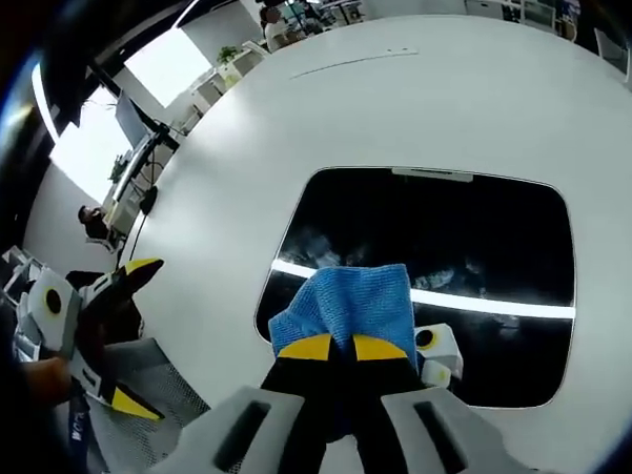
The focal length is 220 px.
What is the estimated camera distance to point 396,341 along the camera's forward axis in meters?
0.101

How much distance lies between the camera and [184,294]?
0.758ft

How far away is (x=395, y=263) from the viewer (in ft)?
0.450

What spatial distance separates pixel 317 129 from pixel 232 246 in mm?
171

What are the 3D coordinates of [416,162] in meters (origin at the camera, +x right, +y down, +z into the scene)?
(0.085, -0.064, 0.167)

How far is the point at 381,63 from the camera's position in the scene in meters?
0.286

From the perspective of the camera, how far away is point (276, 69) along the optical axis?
548 millimetres

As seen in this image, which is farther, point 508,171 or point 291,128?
point 291,128

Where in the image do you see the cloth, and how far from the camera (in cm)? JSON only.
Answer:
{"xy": [349, 307], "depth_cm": 10.5}

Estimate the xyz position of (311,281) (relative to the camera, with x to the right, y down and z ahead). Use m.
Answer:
(-0.002, 0.024, 0.118)

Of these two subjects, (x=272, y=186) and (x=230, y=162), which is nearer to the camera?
(x=272, y=186)

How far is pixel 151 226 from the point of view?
16.04 inches

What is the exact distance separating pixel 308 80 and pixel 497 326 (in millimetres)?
471

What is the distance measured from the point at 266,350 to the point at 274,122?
31.8cm

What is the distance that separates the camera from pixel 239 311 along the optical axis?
182 millimetres

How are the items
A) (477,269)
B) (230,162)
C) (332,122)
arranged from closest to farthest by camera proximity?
1. (477,269)
2. (332,122)
3. (230,162)

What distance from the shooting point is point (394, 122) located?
20.1 cm

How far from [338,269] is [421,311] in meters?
0.058
